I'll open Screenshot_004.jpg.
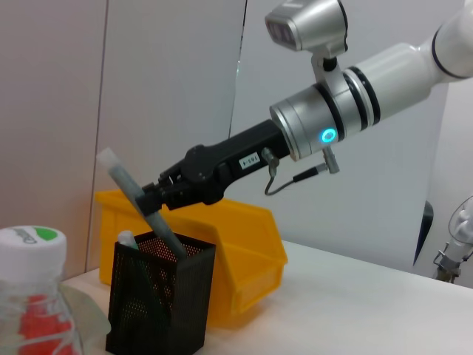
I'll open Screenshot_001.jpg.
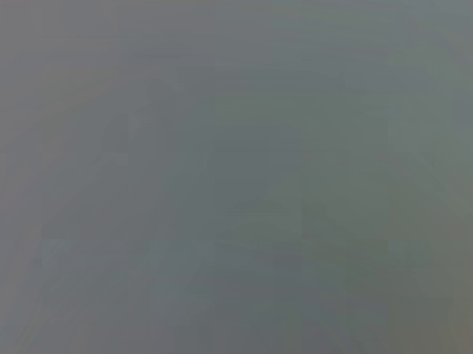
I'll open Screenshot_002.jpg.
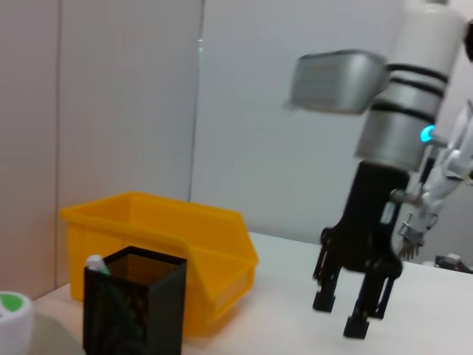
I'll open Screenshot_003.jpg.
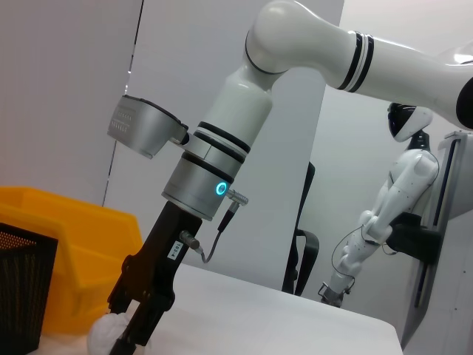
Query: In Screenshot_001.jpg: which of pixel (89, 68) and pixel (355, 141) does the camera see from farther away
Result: Pixel (355, 141).
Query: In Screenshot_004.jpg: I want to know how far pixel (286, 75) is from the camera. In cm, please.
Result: Approximately 89.0 centimetres.
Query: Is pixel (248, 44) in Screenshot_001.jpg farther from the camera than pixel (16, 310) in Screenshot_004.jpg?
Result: Yep.
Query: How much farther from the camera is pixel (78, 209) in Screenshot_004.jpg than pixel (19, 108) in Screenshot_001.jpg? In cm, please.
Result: 37.0 centimetres.
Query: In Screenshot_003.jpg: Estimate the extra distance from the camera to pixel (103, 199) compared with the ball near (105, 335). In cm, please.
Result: Approximately 53.6 centimetres.
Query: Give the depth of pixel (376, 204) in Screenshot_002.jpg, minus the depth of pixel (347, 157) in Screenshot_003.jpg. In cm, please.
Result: -209.8 centimetres.
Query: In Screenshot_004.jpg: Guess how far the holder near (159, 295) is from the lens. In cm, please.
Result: Approximately 40.3 centimetres.
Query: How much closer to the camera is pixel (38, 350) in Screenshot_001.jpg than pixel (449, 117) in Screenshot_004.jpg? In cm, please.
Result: 202.1 centimetres.
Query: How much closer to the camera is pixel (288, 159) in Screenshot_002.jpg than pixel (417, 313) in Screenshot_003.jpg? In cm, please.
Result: 102.7 centimetres.
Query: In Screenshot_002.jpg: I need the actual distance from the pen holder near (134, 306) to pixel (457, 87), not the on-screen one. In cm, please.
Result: Approximately 224.4 centimetres.
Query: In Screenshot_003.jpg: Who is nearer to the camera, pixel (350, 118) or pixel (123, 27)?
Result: Pixel (123, 27).
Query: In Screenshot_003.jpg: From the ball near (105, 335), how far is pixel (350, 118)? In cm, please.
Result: Approximately 219.3 centimetres.
